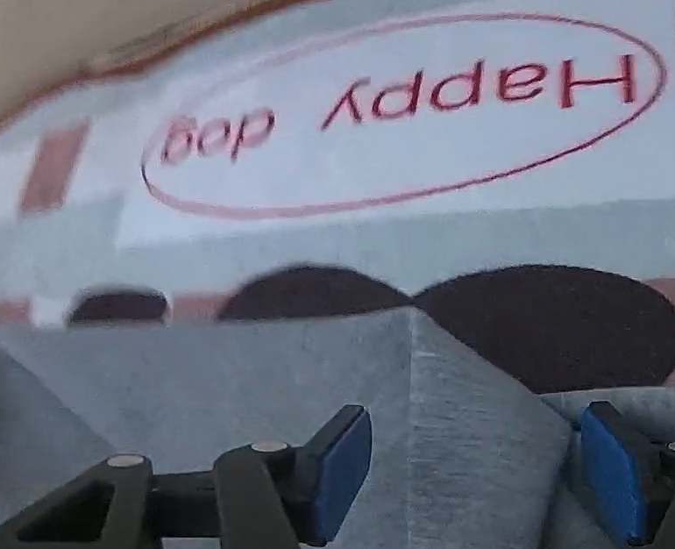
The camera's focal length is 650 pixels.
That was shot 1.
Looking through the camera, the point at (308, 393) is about 19 centimeters away.
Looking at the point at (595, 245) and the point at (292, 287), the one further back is the point at (292, 287).
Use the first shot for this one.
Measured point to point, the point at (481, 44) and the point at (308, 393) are 16 centimeters apart.
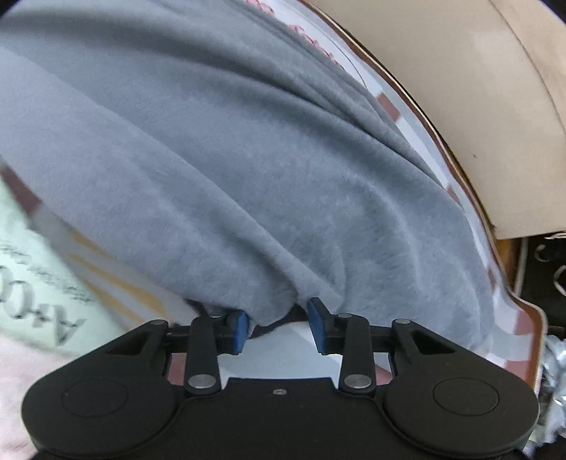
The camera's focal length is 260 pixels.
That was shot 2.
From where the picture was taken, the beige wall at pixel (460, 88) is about 26 centimeters away.
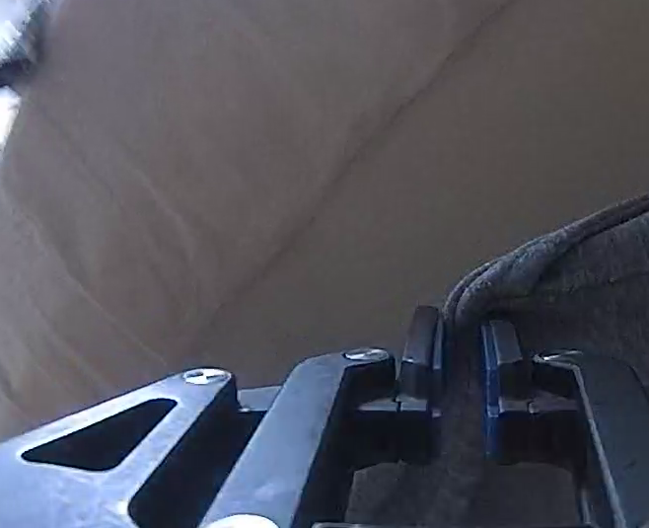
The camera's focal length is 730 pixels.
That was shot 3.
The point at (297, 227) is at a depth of 70 centimeters.
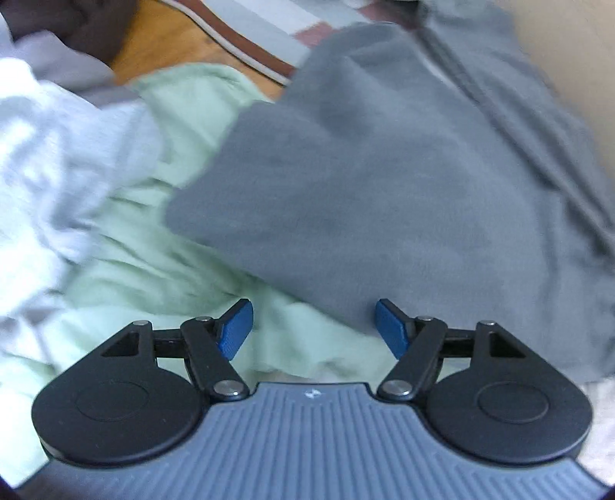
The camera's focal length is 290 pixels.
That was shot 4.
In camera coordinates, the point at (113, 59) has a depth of 19 centimeters.
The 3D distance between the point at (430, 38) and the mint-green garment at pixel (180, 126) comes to 32 centimeters.
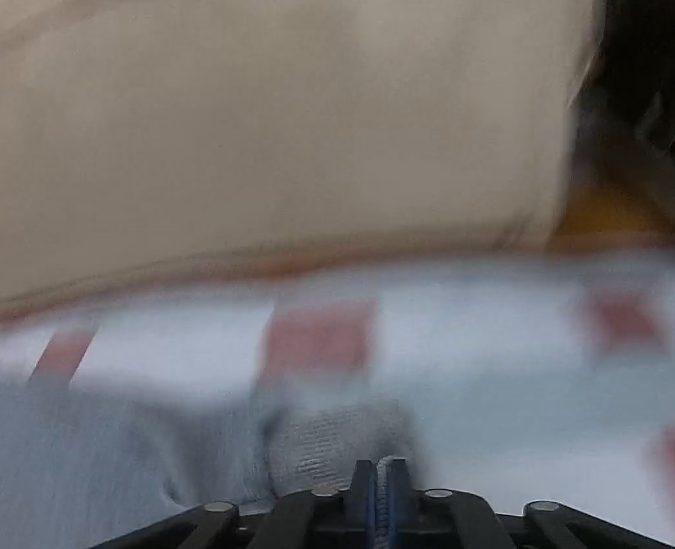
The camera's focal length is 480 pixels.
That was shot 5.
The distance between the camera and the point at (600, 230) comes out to 34 centimeters.
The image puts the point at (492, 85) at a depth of 29 centimeters.
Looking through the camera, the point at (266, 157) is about 32 centimeters away.
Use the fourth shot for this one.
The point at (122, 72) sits 19 centimeters from the camera.
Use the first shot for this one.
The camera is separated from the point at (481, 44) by 26 centimeters.
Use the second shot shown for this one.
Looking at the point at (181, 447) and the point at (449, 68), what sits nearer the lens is the point at (181, 447).
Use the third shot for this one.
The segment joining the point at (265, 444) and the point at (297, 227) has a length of 62 centimeters.
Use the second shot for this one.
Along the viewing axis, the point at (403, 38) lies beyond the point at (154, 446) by 21 centimeters.
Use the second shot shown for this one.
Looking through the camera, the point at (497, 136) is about 28 centimeters away.
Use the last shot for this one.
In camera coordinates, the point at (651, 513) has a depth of 15 centimeters.
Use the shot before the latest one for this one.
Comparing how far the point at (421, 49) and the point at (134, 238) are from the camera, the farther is the point at (421, 49).
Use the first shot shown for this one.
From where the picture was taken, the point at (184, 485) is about 10 centimeters away.
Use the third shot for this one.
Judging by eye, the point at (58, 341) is 89 centimeters from the camera.
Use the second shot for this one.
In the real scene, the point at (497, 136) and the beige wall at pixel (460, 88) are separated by 10 centimeters, point to point.
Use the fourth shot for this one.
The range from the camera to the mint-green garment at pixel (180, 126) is 20 centimeters.
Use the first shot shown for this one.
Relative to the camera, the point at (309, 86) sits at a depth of 30 centimeters.
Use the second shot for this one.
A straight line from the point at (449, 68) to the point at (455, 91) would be 4 centimeters long.
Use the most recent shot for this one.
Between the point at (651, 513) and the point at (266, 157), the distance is 30 centimeters.
